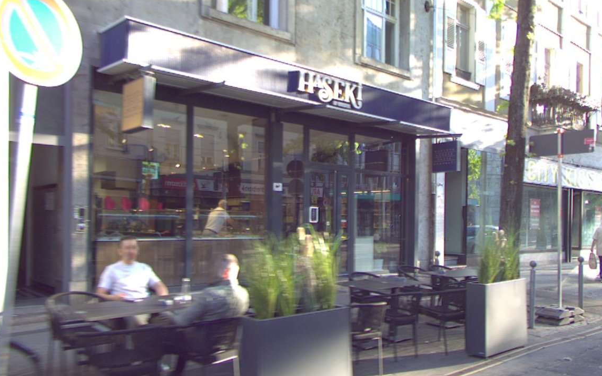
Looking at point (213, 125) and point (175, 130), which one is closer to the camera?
point (175, 130)

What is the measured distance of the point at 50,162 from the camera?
894 centimetres

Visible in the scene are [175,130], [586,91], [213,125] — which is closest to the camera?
[175,130]

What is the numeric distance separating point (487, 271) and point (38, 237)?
7.65 metres

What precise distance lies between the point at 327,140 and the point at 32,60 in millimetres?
11388

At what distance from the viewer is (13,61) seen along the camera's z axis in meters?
3.11

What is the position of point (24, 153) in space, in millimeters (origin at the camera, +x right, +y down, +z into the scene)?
(-5311, -646, 9824)

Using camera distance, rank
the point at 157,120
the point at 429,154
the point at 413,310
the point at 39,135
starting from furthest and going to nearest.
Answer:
the point at 429,154
the point at 157,120
the point at 413,310
the point at 39,135

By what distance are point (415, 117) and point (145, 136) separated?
240 inches

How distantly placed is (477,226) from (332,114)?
7.87 meters

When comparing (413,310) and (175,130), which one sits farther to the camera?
(175,130)

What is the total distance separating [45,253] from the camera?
897 cm

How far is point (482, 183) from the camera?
17.0 m

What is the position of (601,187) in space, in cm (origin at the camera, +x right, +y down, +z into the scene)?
(1177, 2, 2122)

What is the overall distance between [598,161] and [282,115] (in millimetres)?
15979

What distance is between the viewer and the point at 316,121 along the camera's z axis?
11.6 metres

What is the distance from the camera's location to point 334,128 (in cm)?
1195

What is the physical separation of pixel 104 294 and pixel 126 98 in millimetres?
3547

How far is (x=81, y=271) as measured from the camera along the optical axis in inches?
307

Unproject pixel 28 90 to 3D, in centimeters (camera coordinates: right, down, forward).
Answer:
(-398, -137, 753)

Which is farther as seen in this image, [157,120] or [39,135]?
[157,120]

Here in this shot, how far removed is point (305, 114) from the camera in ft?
37.3

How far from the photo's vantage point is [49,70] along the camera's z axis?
11.0 feet
